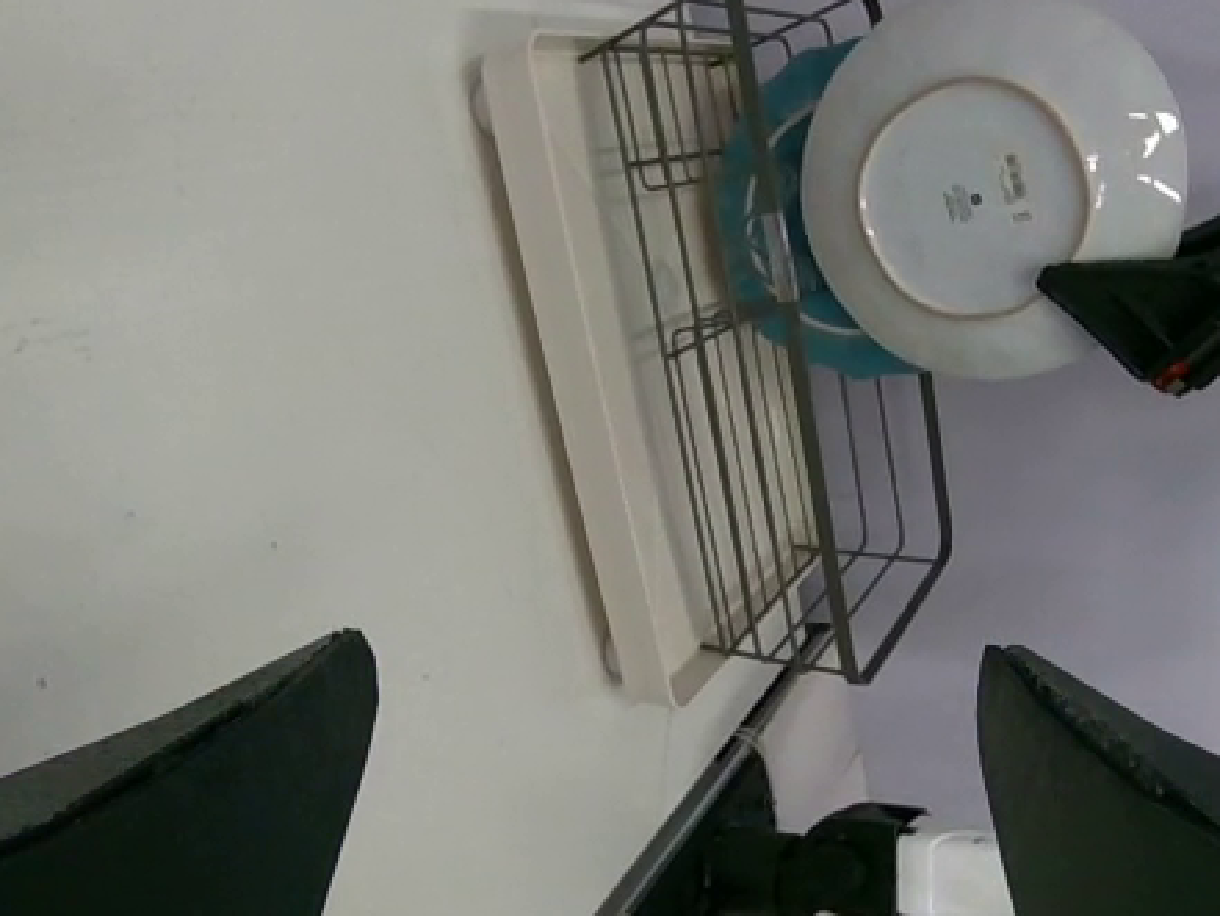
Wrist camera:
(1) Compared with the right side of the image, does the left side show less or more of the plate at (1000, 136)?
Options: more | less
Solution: less
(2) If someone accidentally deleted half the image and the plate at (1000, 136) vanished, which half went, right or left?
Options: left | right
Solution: right
